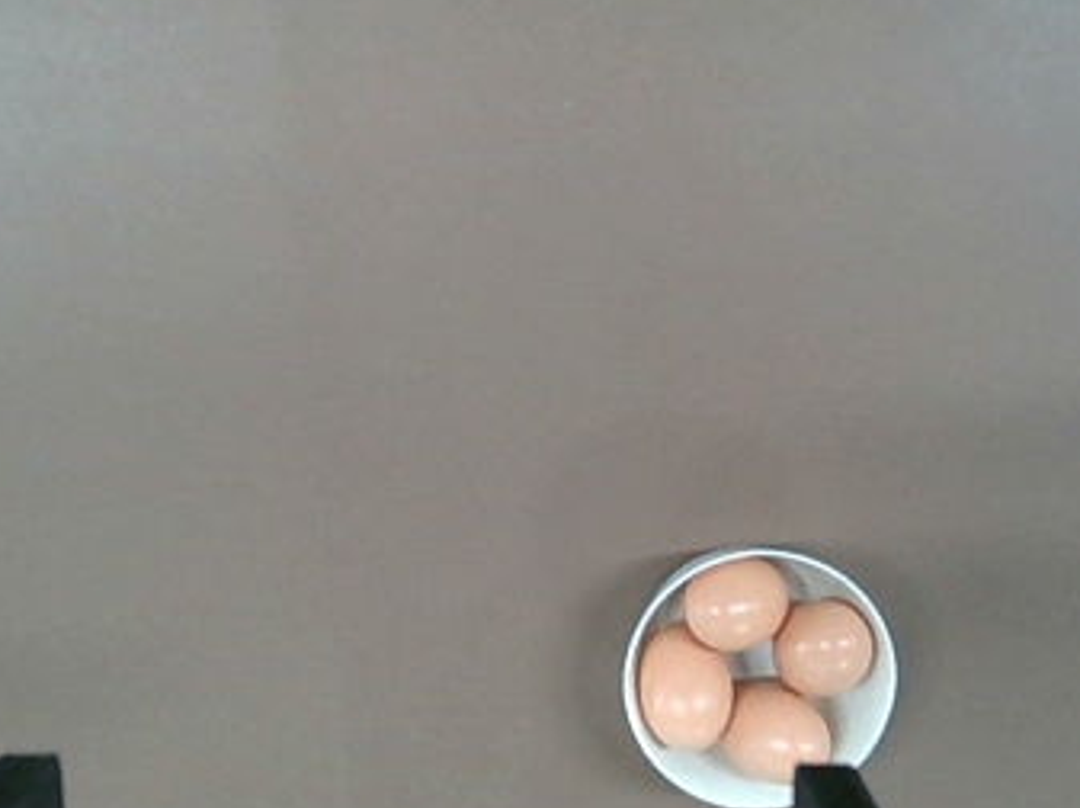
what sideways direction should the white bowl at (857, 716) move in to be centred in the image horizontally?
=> left
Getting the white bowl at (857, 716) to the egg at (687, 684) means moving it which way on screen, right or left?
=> left
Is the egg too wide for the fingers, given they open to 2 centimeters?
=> yes
